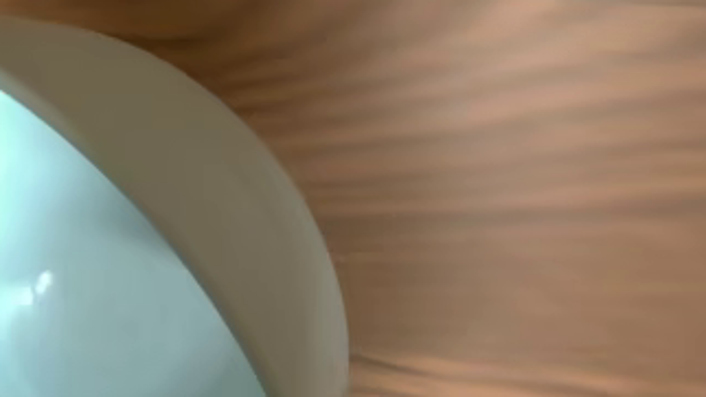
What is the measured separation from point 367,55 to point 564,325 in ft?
0.35

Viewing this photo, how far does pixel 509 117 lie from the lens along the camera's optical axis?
22.4 cm

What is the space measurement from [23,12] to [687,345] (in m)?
0.24

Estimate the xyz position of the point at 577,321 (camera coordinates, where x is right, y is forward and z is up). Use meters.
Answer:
(0.073, 0.235, -0.040)

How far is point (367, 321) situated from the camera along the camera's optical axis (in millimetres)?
236

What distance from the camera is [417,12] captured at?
0.715ft

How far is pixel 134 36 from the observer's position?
0.22m

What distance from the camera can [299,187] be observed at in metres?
0.23

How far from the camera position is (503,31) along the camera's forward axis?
0.22 meters

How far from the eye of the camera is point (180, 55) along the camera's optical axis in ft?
0.73

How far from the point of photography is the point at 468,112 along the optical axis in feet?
0.73

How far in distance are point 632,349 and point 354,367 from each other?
91mm

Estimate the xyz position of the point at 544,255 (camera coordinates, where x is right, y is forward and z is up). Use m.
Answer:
(0.061, 0.231, -0.018)

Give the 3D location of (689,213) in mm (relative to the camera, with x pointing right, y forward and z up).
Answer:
(106, 228, -5)

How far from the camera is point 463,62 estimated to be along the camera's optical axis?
8.69 inches

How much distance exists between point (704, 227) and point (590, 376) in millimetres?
60

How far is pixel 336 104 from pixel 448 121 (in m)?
0.04
